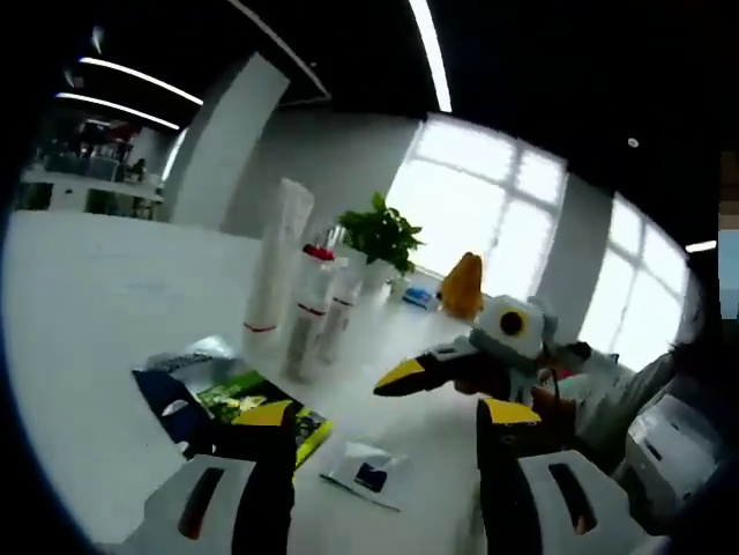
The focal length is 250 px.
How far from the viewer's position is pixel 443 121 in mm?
2246

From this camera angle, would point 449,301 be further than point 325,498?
Yes

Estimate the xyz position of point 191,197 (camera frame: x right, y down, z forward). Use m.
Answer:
(-1.932, -0.955, 1.789)

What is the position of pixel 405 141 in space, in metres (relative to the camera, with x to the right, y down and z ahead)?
(0.262, -1.626, 2.307)

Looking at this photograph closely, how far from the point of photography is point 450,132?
2.249 meters

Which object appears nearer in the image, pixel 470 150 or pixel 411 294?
pixel 411 294

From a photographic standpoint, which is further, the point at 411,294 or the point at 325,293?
the point at 411,294

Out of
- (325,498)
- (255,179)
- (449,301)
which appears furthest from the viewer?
(255,179)

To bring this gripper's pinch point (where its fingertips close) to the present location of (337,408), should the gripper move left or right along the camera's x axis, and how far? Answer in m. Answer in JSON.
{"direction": "left", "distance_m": 0.033}

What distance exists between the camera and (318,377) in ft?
0.704

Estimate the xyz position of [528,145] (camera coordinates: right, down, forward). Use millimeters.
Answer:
(1615, -1612, 1991)

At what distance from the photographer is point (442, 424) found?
0.698 ft

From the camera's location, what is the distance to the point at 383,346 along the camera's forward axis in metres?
0.384

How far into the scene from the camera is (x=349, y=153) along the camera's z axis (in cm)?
249.3

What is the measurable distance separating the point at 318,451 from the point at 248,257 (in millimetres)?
574

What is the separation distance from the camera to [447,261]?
2.272 metres

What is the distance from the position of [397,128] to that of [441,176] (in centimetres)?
78.1

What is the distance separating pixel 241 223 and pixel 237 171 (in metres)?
0.939

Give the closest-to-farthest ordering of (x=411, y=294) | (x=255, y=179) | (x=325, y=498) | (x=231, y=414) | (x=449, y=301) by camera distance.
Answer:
(x=325, y=498) < (x=231, y=414) < (x=411, y=294) < (x=449, y=301) < (x=255, y=179)

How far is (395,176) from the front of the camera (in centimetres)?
234.8

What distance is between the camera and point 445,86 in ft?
5.006

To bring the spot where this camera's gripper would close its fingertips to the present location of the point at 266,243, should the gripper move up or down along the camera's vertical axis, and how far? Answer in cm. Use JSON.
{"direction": "up", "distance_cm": 9.4}

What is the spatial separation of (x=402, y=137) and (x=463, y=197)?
0.965m

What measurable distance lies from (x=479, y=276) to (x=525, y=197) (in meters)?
1.523

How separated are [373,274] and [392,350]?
0.519 meters

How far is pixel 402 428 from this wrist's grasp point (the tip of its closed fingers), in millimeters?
92

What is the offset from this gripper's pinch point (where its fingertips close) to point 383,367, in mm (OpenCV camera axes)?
(5, 46, 180)
